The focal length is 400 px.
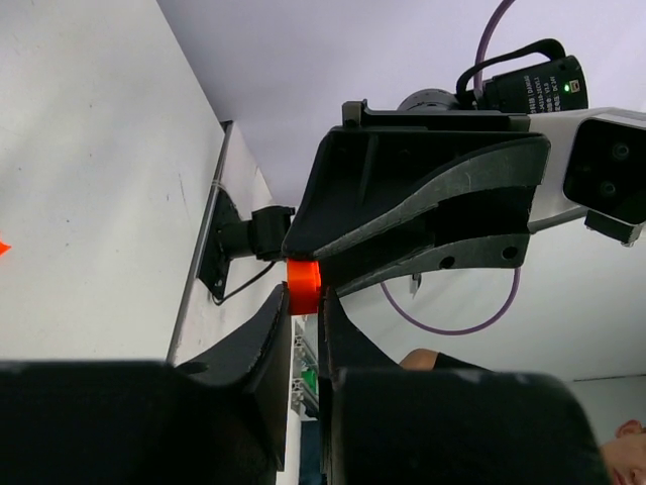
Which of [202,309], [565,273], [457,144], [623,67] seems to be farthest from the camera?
[565,273]

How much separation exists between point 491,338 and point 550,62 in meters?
1.53

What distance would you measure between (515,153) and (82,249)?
15.57 inches

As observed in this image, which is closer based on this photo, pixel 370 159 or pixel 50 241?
pixel 370 159

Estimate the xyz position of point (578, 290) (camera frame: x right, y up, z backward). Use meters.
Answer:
(0.842, -0.149, -1.281)

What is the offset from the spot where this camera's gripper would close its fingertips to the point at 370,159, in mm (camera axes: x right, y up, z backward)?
(28, 56, -29)

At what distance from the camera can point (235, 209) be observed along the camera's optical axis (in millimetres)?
764

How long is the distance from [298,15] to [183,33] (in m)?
0.20

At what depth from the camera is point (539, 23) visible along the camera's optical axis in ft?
2.15

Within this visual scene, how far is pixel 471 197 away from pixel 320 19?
594mm

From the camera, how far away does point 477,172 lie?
0.17m

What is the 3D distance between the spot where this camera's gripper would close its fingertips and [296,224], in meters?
0.03

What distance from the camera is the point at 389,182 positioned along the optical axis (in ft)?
0.57

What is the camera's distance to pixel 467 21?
66.1 centimetres

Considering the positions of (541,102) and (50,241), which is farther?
(50,241)

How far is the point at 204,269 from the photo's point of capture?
0.61 meters

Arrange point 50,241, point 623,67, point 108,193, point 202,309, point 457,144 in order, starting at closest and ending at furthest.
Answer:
point 457,144 < point 50,241 < point 108,193 < point 202,309 < point 623,67

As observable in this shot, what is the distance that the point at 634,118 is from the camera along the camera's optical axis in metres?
0.18

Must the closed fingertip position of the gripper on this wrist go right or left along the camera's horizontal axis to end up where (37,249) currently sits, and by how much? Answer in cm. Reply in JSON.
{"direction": "left", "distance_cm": 24.3}

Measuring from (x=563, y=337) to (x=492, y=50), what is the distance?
131.4 centimetres

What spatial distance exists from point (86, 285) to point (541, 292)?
51.98 inches

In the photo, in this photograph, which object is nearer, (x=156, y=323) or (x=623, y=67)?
(x=156, y=323)

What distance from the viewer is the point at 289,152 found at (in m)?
0.89

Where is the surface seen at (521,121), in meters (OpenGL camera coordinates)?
(0.092, 0.057, -0.181)

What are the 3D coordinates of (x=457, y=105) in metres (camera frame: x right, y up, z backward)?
(0.091, 0.093, -0.263)

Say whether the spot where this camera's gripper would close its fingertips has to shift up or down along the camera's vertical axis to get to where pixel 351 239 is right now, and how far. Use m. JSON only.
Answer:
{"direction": "up", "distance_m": 0.020}

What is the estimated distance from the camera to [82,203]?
15.77 inches
